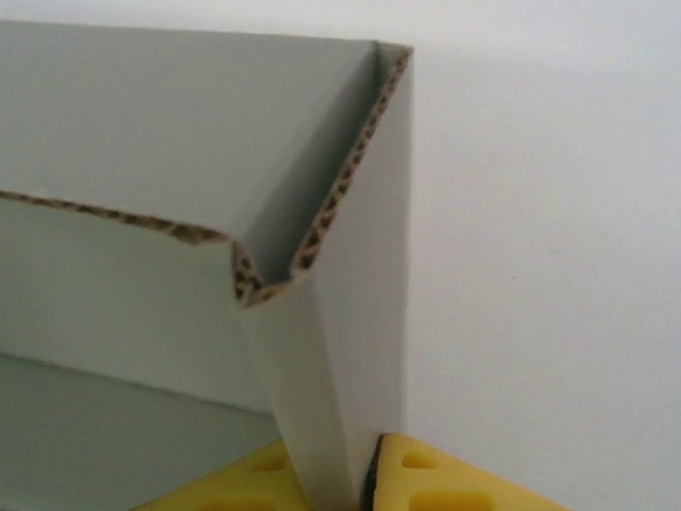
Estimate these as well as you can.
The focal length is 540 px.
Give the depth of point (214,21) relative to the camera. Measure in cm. About 19.6 centimeters.
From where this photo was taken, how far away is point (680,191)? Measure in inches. About 6.2 inches.
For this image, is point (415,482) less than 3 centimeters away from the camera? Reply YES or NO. NO.
